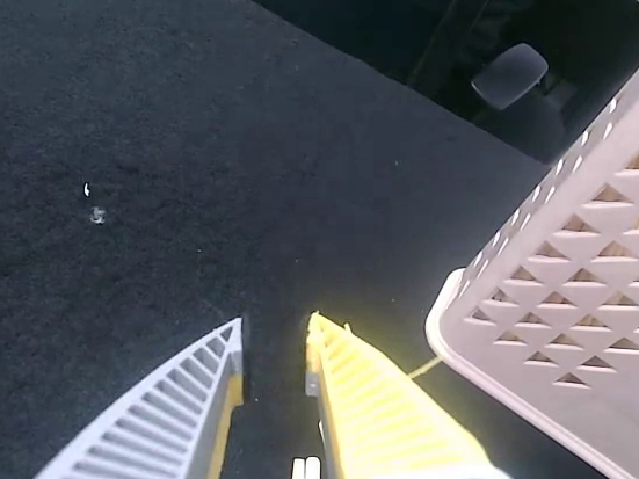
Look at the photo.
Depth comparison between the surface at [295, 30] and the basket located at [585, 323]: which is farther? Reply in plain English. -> The surface at [295, 30] sits farther back.
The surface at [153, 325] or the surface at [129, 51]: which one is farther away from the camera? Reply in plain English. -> I think the surface at [129, 51].
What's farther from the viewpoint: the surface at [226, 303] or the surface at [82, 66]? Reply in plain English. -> The surface at [82, 66] is deeper.
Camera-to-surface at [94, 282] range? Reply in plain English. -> That's 22.0 cm.
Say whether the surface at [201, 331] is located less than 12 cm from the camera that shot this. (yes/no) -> No
